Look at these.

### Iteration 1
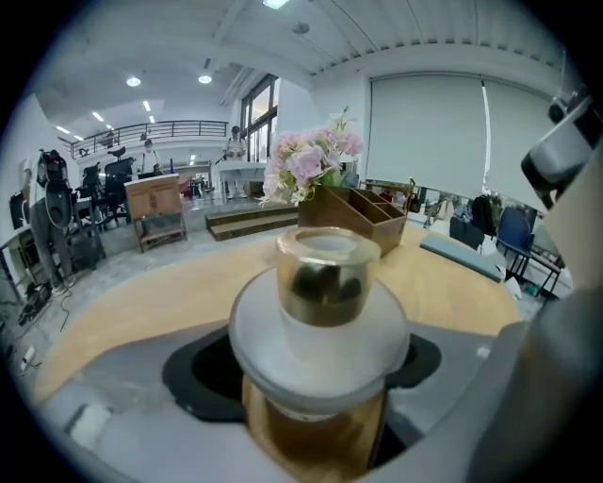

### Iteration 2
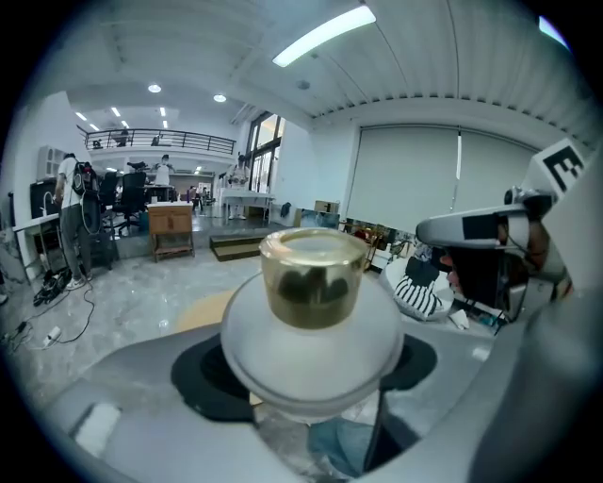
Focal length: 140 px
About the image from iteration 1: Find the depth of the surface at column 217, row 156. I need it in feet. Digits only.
18.7

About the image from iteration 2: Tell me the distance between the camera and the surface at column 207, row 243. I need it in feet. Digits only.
6.7

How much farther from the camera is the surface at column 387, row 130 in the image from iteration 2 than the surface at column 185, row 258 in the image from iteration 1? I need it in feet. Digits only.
2.5

